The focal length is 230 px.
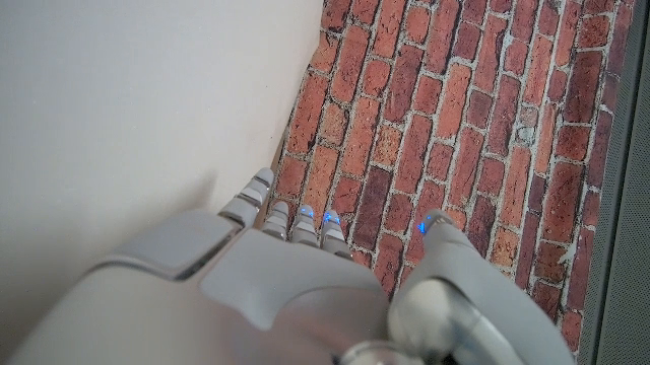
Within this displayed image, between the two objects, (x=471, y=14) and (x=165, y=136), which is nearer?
(x=165, y=136)

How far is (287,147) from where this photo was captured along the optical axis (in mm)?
537

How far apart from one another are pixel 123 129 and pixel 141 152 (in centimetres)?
1.6

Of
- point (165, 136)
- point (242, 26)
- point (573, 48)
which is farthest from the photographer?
point (573, 48)

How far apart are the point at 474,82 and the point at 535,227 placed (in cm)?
37.6

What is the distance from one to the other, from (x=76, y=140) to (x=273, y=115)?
27.0 centimetres

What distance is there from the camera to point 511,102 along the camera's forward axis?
58.1cm

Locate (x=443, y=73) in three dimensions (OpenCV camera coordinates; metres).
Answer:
(0.287, -0.273, 0.569)

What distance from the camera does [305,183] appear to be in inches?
21.08

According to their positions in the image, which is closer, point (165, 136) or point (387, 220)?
point (165, 136)

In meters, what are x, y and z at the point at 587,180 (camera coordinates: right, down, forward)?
(0.646, -0.022, 0.566)

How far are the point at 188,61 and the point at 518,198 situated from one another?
71.4 centimetres

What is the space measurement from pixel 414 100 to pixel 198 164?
0.530 meters

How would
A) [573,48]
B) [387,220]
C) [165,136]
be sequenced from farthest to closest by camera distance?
[573,48] > [387,220] > [165,136]

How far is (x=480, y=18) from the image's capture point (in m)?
0.585

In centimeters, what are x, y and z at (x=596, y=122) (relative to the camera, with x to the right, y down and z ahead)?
(68.0, -16.1, 57.6)

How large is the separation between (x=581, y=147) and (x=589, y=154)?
2.3 cm

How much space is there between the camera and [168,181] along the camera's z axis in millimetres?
149

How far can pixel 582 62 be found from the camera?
23.85 inches

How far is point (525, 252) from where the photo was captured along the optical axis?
0.570 metres

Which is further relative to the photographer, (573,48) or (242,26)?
(573,48)

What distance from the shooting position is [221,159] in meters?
0.216

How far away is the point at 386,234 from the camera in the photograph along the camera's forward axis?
54.3 cm
